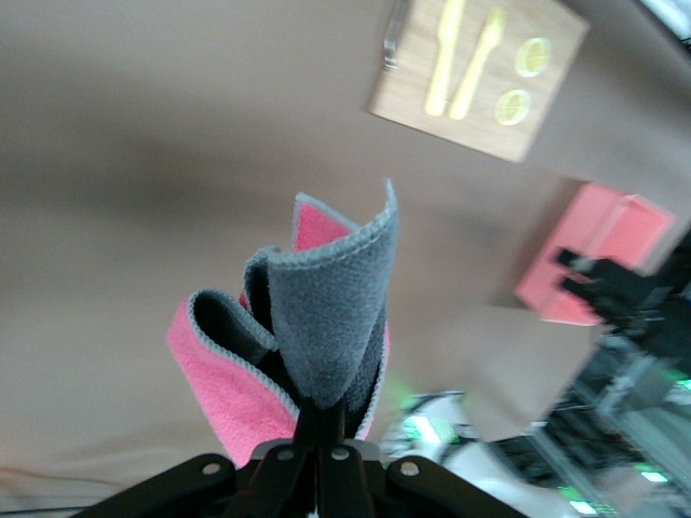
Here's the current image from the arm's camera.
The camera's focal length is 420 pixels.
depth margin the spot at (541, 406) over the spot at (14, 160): 108.4 centimeters
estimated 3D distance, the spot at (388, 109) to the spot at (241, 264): 32.0 centimeters
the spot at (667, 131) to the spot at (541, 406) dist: 100.4 centimeters
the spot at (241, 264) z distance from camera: 63.9 centimeters
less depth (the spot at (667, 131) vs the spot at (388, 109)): the spot at (388, 109)
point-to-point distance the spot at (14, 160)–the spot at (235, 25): 28.2 centimeters
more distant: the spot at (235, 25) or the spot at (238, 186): the spot at (238, 186)
